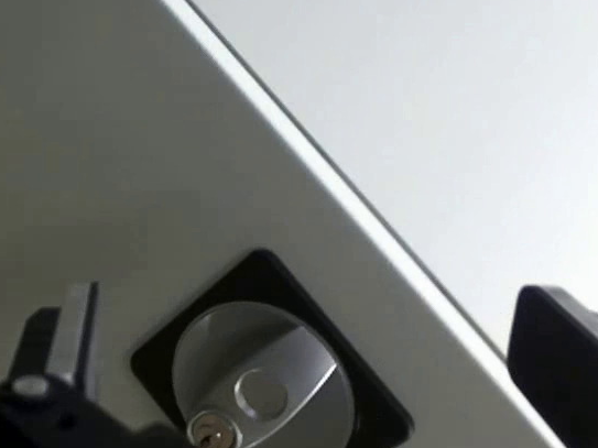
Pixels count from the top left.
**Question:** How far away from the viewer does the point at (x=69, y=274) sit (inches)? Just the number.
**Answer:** 12.2

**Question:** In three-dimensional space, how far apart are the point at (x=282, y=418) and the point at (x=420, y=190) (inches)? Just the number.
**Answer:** 15.8

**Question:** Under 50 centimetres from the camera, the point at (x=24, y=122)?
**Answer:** yes

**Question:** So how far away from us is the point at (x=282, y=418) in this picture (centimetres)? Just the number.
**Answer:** 28.5

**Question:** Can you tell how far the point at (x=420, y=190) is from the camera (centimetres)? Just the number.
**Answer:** 66.0

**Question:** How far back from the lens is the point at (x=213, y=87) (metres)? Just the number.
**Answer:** 0.272

